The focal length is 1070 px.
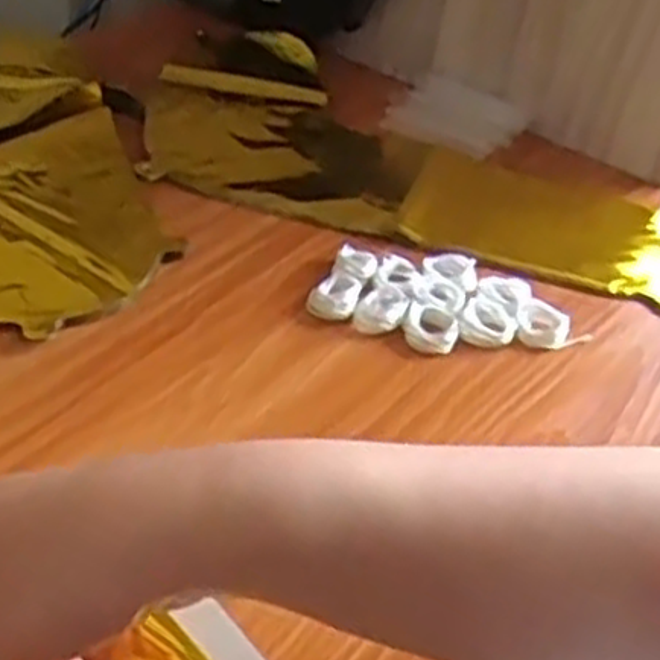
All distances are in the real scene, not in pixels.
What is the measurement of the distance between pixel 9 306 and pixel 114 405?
9.2 cm

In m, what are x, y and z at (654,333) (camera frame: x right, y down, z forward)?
(0.181, 0.001, 0.611)

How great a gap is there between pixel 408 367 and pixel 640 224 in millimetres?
252

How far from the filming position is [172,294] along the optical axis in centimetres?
57.1

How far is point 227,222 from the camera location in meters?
0.630

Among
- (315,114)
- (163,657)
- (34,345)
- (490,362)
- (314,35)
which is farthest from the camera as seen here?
(314,35)

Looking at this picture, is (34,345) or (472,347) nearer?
(34,345)

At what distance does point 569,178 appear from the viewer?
2.386 feet

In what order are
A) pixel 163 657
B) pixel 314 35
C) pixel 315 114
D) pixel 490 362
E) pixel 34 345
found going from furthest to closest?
pixel 314 35 > pixel 315 114 > pixel 490 362 > pixel 34 345 > pixel 163 657

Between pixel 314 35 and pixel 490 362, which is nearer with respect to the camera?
pixel 490 362

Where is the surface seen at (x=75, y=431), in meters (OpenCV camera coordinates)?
(-0.114, 0.045, 0.476)

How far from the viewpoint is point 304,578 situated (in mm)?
328

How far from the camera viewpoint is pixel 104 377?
0.509 meters

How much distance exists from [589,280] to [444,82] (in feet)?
0.753

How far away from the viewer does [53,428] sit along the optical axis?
473 mm

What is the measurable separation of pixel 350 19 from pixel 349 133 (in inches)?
4.86

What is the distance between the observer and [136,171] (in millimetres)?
663

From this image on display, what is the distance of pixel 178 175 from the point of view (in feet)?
2.176

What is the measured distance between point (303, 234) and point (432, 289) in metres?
0.090

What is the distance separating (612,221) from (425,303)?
0.681ft

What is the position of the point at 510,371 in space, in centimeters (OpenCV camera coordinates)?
(9.4, 2.1, 56.6)

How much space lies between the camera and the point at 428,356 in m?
0.566
